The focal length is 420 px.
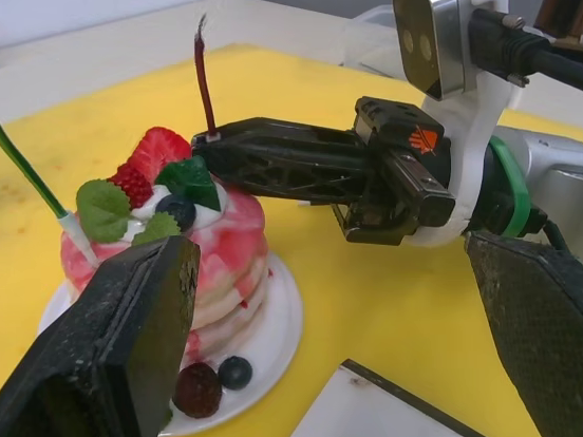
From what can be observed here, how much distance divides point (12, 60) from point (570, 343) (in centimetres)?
66.6

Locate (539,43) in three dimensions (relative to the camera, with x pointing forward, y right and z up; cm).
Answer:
(11.6, 7.0, 5.0)

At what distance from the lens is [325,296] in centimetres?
23.0

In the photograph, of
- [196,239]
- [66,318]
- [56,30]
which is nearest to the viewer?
[66,318]

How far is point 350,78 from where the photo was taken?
1.529ft

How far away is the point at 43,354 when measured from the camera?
61 millimetres

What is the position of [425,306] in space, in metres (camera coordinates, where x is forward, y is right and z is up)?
(0.223, 0.072, -0.047)

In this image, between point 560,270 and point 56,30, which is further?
point 56,30

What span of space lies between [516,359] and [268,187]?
118 millimetres

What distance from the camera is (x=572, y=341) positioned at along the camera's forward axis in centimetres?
6.4

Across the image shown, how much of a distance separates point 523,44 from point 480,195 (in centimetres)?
7.4

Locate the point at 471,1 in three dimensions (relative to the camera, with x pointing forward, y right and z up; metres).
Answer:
(0.133, 0.059, 0.071)

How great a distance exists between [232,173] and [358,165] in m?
0.052

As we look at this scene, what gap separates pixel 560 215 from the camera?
0.624 feet

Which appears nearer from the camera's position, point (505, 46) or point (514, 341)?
point (514, 341)

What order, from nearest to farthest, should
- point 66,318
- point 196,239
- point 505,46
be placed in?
point 66,318, point 505,46, point 196,239

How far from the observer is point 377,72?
497 mm

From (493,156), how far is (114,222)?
0.512 feet

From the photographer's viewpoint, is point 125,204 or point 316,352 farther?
point 316,352

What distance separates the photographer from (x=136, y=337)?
6.3 cm

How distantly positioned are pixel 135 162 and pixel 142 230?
1.25 inches

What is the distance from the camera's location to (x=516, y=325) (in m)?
0.080

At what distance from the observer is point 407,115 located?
0.169 m
